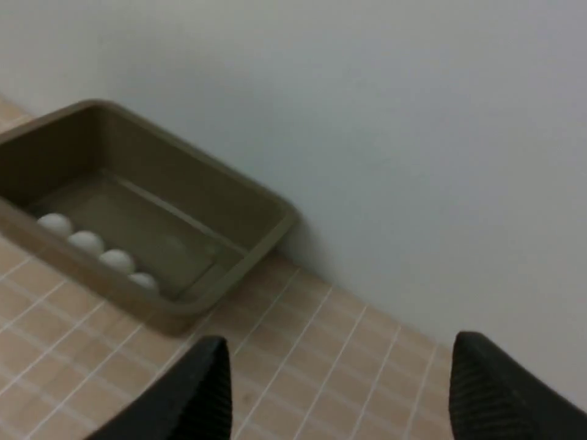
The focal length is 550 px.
what depth is the box at x=178, y=178 at
Tell me briefly.
About 69.2cm from the camera.
between point x=164, y=421 and point x=383, y=107 which is further from camera
Answer in a sentence.
Point x=383, y=107 is more distant.
In this picture, how far from the camera is point x=71, y=68? Tell me briefly.
Roughly 71.4cm from the viewpoint.
The box at x=178, y=178 and point x=164, y=421: distance? Answer in a sentence.
It comes to 62.8cm.
whats closer to the camera point x=17, y=272 or point x=82, y=260
Answer in a sentence.
I'd say point x=82, y=260.
